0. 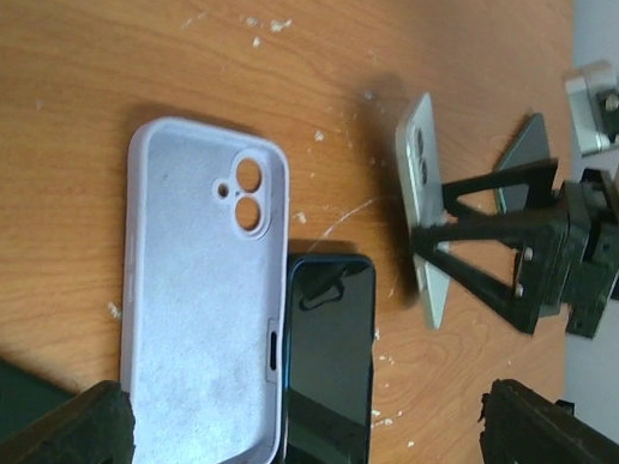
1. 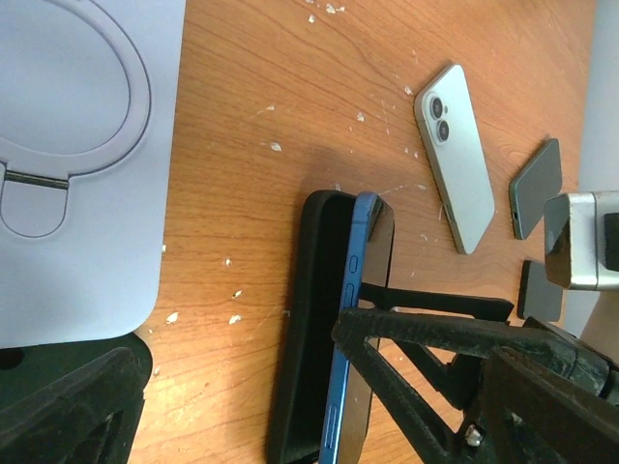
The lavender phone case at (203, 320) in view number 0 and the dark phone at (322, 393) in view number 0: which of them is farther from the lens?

That would be the dark phone.

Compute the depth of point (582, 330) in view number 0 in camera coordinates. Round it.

Around 24 cm.

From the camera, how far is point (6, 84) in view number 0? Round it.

The depth is 14 cm.

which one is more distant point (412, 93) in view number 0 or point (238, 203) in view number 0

That would be point (412, 93) in view number 0.

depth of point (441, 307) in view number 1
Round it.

18 cm or so.

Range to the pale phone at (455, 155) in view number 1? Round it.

I'd estimate 29 cm.

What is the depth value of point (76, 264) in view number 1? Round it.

That's 11 cm.

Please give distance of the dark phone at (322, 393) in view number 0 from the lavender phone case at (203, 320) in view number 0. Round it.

Just about 9 cm.

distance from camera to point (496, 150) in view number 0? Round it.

45 cm or so.

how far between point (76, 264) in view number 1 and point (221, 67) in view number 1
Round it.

My estimate is 10 cm.

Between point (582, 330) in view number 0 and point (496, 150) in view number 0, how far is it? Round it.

About 25 cm apart.

